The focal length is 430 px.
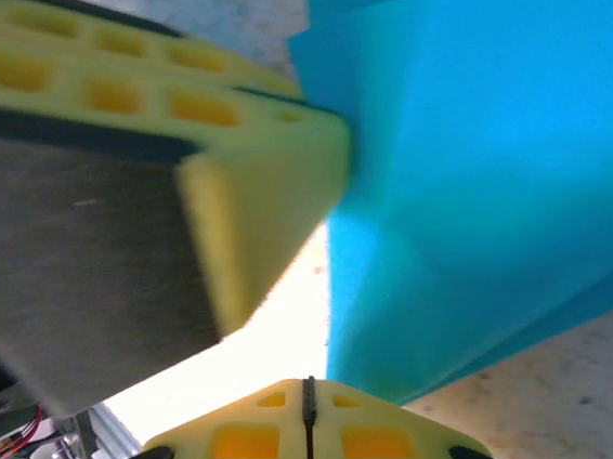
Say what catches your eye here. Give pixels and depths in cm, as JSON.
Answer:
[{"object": "sheet", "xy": [475, 185], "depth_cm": 6.4}]

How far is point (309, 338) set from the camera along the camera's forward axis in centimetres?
11.0

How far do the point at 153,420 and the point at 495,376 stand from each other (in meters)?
0.192

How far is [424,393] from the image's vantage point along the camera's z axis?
0.281ft

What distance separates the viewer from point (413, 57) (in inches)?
2.58

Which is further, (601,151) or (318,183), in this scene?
(318,183)

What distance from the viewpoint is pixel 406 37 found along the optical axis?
0.216 ft

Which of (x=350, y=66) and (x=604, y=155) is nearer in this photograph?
(x=604, y=155)

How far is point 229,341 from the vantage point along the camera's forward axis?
0.453 ft

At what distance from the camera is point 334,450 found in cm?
6.0

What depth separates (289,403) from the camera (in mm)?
76

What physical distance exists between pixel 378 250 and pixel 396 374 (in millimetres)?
27

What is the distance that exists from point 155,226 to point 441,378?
0.060 m

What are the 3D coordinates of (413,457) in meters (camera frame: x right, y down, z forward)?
(0.016, 0.033, 0.060)

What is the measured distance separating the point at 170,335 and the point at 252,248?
2.0 centimetres

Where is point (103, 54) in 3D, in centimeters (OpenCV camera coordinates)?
(-3.0, -2.6, 6.3)

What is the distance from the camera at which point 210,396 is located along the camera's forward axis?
159 millimetres
